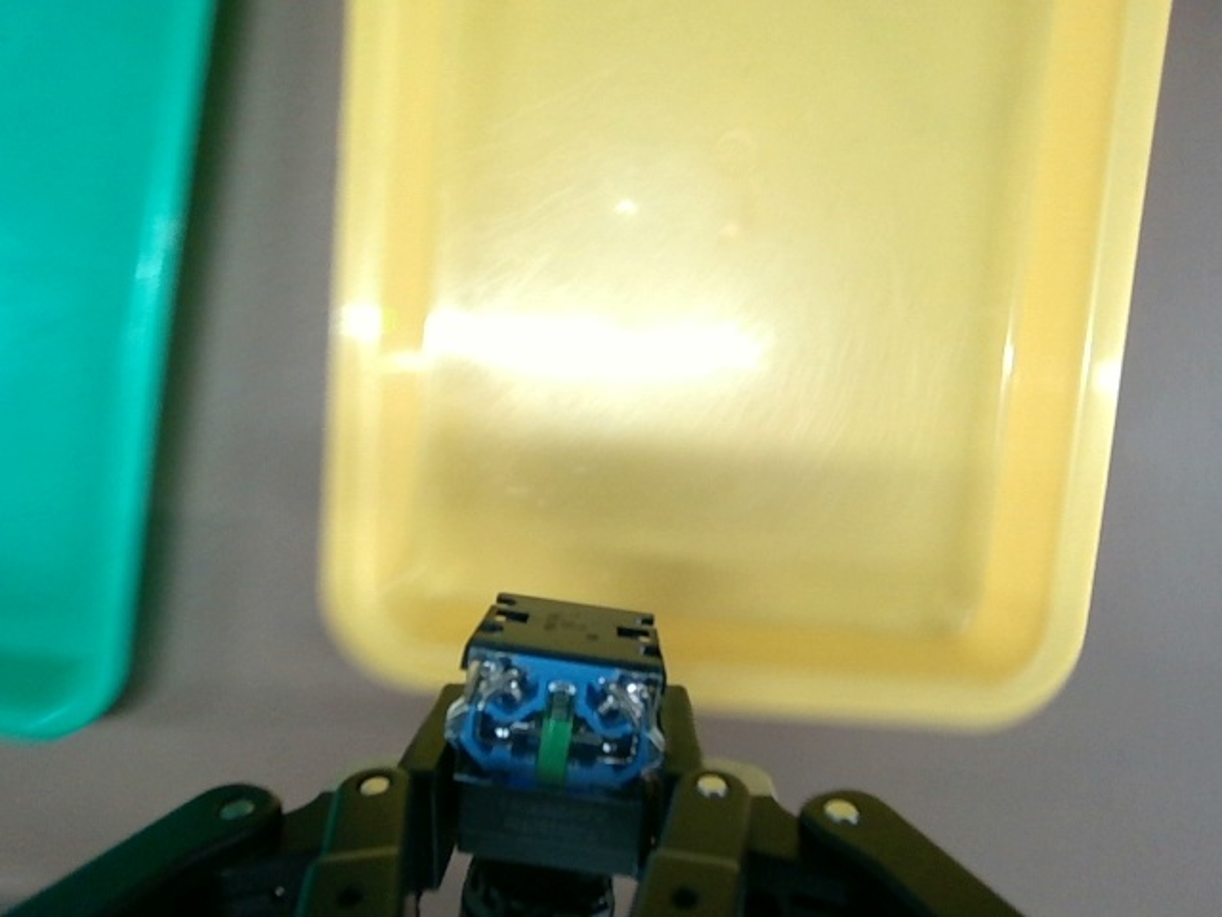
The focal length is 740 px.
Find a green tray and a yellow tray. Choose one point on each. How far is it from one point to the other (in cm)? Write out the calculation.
Green tray: pixel (100, 77), depth ≈ 26.5 cm
Yellow tray: pixel (732, 297), depth ≈ 27.2 cm
Gap in the image plane ≈ 24.2 cm
Depth gap = 27.2 - 26.5 = 0.7 cm
Distance = sqrt(gap in the image plane^2 + depth gap^2) = sqrt(24.2^2 + 0.7^2) = 24.2 cm
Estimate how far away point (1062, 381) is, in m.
0.258
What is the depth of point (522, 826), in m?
0.122
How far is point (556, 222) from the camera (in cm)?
26.9
